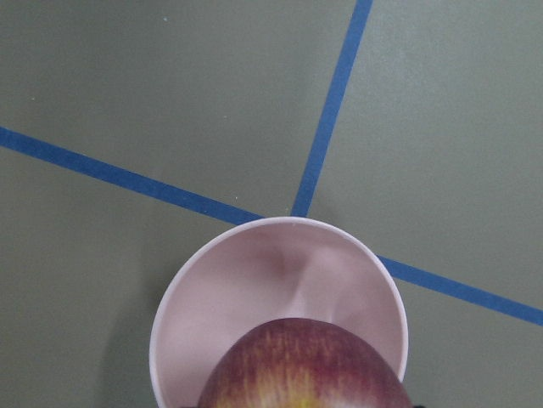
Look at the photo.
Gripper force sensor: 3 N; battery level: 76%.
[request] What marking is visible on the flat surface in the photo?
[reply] The surface is marked with straight blue lines that meet or cross.
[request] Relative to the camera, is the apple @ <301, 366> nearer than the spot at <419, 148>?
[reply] Yes
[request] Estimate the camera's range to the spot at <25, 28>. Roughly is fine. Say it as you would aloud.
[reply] Twenty-two centimetres
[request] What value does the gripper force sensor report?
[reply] 3 N.
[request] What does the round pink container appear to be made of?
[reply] The round pink container appears to be made of smooth plastic.
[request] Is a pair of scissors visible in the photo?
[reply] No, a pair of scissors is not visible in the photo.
